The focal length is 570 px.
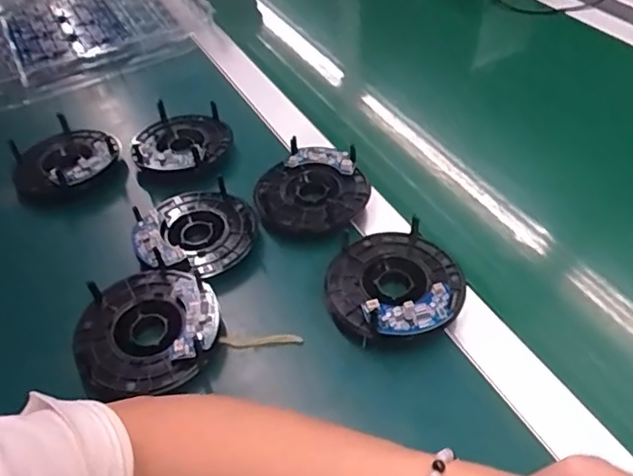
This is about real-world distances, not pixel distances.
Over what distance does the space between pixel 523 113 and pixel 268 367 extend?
982 mm

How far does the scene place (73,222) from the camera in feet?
1.78

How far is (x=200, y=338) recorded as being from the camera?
1.292 feet

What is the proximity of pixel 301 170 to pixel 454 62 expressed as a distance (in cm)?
69.1

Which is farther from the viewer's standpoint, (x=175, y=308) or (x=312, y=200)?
(x=312, y=200)

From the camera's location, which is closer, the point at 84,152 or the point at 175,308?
the point at 175,308

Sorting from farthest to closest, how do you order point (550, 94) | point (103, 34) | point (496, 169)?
1. point (496, 169)
2. point (550, 94)
3. point (103, 34)

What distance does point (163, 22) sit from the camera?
2.498 ft

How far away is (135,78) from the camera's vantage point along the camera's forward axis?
70.8cm

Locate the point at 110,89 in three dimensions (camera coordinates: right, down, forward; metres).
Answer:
(-0.251, -0.181, 0.692)

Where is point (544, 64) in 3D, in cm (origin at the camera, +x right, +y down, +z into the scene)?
(42.9, -32.5, 106.9)

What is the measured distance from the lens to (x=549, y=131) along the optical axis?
122.3 centimetres

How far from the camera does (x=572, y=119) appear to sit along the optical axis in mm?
1165

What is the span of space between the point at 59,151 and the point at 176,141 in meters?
0.12

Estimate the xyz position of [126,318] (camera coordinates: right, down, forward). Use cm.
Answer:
(-14.1, 5.9, 42.0)

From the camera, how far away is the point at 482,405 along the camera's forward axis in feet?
1.22

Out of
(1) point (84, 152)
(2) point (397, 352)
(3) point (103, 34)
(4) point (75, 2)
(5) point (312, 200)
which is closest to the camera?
(2) point (397, 352)

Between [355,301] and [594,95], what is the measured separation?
0.92 metres

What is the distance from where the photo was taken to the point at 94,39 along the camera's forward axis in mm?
751

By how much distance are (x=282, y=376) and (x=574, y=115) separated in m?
0.99

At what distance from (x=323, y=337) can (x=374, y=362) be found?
0.138 feet

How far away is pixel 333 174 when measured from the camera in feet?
1.71

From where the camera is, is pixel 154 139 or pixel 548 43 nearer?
pixel 154 139
